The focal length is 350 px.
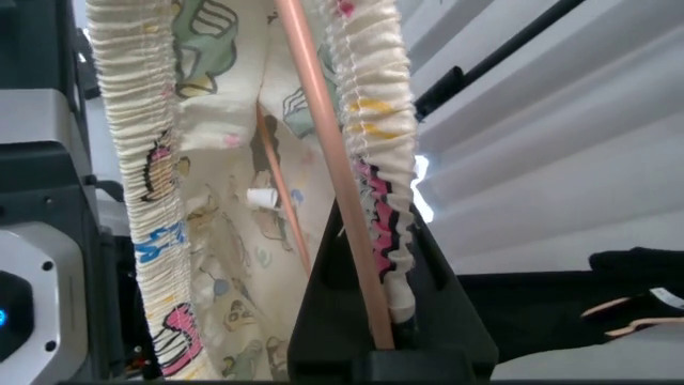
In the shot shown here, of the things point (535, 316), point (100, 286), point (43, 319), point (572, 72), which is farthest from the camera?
point (572, 72)

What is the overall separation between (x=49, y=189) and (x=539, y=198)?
3.311 ft

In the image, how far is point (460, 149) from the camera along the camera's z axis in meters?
1.215

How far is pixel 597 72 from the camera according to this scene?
0.836 metres

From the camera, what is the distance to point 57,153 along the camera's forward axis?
28.9 centimetres

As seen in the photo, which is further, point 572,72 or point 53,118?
point 572,72

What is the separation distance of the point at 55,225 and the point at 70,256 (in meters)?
0.033

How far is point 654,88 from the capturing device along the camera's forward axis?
2.408ft

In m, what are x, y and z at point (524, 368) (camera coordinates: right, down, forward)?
(0.503, 0.486, 0.947)

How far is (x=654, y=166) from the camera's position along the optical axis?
710mm

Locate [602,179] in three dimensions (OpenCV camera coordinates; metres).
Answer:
(0.603, -0.031, 0.795)

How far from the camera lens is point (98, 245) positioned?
0.333 meters

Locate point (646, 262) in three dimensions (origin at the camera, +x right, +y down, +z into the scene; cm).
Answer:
(35.8, 8.2, 40.3)

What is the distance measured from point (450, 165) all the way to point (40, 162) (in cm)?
115.4

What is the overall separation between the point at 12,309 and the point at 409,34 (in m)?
1.407

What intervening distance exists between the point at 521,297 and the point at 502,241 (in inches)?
23.78

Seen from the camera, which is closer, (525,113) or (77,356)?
(77,356)

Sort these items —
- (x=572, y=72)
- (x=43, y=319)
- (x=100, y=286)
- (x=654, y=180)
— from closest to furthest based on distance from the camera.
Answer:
(x=43, y=319) → (x=100, y=286) → (x=654, y=180) → (x=572, y=72)

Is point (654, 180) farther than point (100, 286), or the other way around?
point (654, 180)

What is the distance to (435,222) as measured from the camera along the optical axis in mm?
1248

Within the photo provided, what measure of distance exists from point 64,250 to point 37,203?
0.164 feet

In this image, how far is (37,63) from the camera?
29.9 cm

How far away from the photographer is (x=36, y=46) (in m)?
0.303
